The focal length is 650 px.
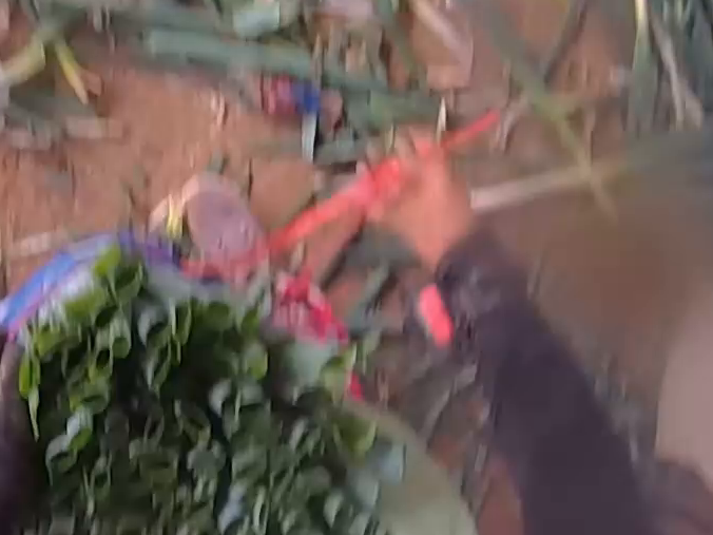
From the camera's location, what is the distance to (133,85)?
968 mm

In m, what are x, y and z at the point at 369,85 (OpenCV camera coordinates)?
(0.030, -0.312, 1.111)

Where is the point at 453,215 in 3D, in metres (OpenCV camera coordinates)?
(0.082, -0.041, 0.543)

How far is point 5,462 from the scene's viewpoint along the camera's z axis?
0.409m

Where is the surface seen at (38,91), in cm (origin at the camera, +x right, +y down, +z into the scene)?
(-49.7, -27.4, 90.6)

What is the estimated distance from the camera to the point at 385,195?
610 mm

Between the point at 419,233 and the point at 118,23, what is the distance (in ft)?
2.168

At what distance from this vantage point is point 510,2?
1.146m

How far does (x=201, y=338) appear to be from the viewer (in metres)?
0.469

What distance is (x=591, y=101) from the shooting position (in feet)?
4.184

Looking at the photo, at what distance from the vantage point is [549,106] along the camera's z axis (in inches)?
49.07

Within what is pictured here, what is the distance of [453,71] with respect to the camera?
1166 mm

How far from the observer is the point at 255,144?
1050 mm
